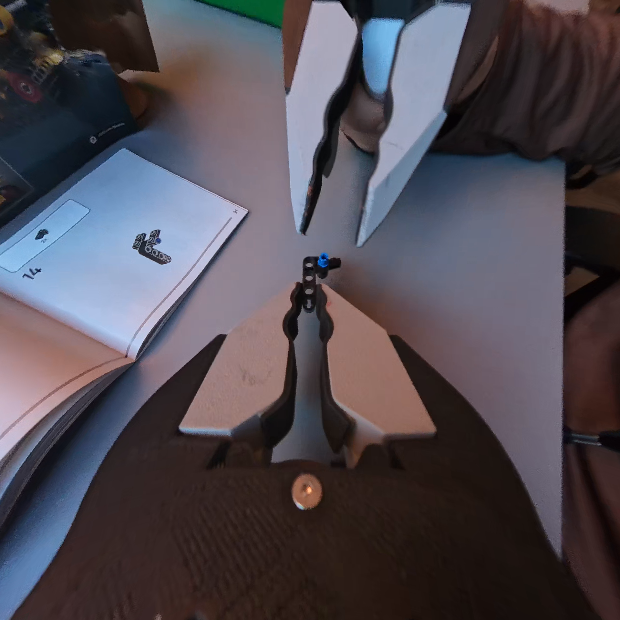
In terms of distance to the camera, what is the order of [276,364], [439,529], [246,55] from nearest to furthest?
1. [439,529]
2. [276,364]
3. [246,55]

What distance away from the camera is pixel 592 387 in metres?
0.22

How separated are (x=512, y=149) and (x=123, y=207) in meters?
0.34

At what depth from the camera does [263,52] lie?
0.823 ft

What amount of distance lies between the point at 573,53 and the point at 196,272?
0.32 metres

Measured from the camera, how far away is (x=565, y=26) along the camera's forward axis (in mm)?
189

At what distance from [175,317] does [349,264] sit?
0.388 ft

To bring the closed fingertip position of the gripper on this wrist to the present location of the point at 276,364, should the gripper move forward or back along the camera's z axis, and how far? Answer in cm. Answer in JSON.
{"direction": "back", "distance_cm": 7.0}

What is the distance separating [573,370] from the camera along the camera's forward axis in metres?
0.24

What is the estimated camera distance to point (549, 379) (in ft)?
0.58

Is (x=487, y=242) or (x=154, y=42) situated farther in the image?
(x=154, y=42)

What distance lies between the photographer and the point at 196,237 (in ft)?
0.56

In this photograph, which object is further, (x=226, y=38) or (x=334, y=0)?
(x=226, y=38)

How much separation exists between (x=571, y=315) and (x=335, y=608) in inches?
13.70

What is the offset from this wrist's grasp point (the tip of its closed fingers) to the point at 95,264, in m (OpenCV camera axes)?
(-0.127, -0.012, 0.002)

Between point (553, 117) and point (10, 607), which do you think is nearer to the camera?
point (10, 607)

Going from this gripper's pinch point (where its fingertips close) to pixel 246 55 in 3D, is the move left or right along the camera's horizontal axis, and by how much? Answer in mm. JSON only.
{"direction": "left", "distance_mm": 60}

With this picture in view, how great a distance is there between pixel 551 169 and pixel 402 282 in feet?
0.72

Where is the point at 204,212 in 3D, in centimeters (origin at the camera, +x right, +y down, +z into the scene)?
(-7.3, -6.7, 17.9)

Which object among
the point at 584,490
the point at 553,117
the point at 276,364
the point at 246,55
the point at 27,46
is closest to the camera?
the point at 276,364

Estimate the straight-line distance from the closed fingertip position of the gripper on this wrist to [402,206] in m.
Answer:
0.12

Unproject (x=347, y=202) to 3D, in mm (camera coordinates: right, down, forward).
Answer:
(30, -85, 204)

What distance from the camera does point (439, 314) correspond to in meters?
0.18

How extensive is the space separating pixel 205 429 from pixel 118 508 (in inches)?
0.79

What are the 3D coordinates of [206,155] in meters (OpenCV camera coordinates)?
(-0.079, -0.118, 0.198)

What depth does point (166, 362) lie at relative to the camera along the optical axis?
14.5cm

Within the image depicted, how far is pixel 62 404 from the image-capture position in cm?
10.8
